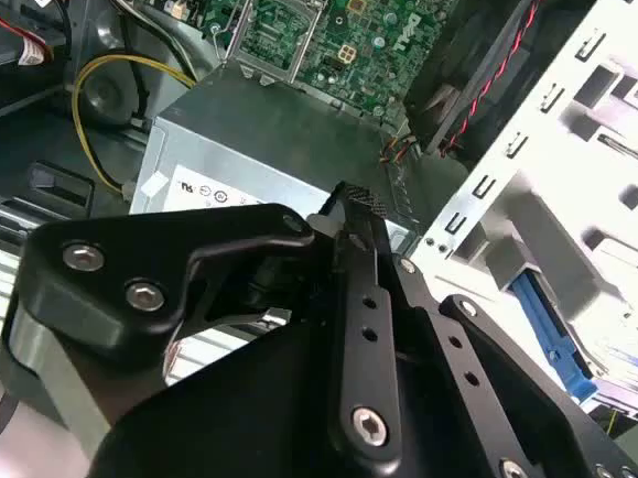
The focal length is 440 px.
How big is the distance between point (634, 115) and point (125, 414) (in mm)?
402

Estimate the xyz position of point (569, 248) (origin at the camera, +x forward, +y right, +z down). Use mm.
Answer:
(304, 177, 7)

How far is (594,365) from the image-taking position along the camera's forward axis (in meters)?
0.288

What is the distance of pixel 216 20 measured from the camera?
0.304 meters

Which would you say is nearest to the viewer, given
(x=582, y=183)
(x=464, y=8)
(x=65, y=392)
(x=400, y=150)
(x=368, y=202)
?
(x=65, y=392)

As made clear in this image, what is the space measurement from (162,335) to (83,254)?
20 mm

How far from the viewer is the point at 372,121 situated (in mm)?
338

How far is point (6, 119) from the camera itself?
0.954 ft

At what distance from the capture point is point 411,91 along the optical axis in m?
0.275

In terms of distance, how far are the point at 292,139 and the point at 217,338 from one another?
323 mm

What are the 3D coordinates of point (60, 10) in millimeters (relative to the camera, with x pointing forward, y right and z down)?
(304, -181, -160)

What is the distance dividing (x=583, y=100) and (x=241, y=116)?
0.779 feet

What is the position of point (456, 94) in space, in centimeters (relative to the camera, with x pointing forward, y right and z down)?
(19.8, 6.3, -6.6)

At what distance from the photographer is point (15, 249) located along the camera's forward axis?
0.231 meters

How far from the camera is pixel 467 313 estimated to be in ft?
0.370

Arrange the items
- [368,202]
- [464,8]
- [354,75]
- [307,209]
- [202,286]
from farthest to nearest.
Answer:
[354,75]
[464,8]
[307,209]
[368,202]
[202,286]

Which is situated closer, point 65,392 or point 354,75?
point 65,392

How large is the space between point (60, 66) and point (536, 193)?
15.14 inches

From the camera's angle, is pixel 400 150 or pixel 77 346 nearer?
pixel 77 346

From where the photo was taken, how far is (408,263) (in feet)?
0.418

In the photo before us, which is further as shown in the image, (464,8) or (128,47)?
(128,47)

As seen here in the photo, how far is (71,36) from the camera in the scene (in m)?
0.317

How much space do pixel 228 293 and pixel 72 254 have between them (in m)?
0.039
